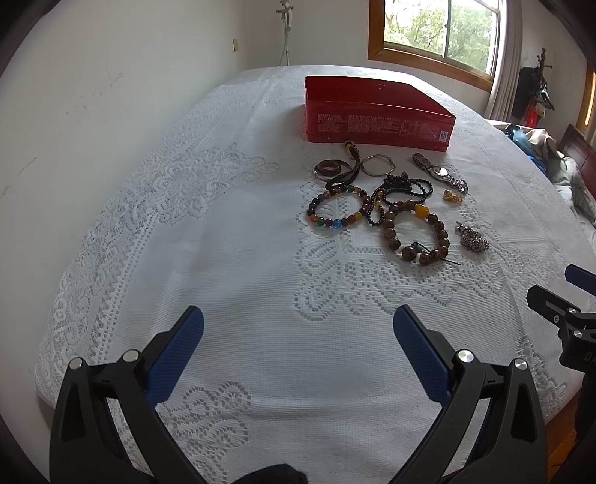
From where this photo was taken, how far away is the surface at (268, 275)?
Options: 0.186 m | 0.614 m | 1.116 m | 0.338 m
0.186 m
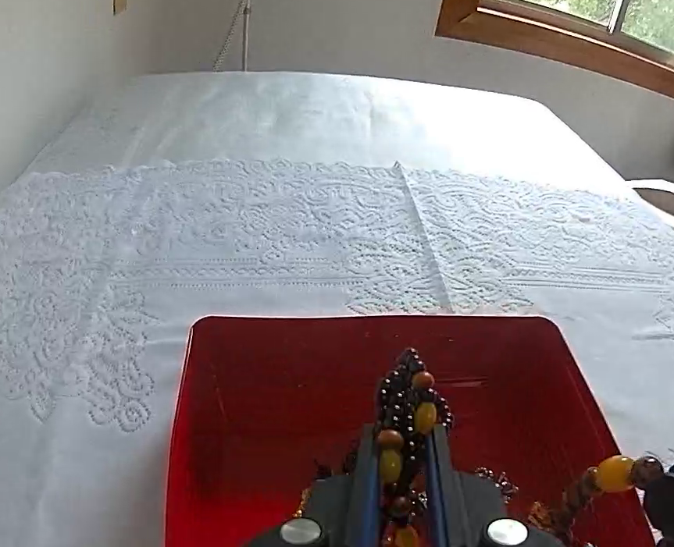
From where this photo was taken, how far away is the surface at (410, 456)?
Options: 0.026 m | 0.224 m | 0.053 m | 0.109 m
0.109 m
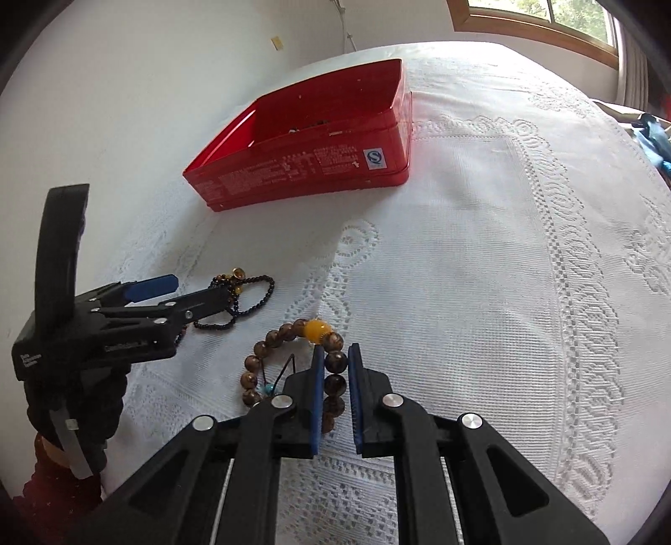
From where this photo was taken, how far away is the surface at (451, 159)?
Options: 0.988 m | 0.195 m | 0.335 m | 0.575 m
0.195 m
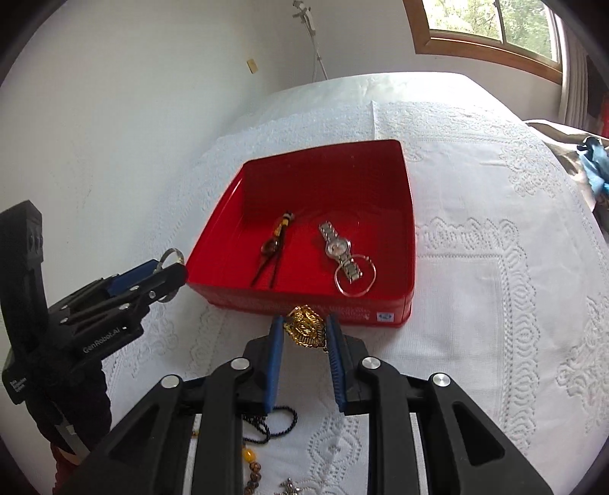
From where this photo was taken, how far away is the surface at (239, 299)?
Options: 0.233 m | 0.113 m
0.233 m
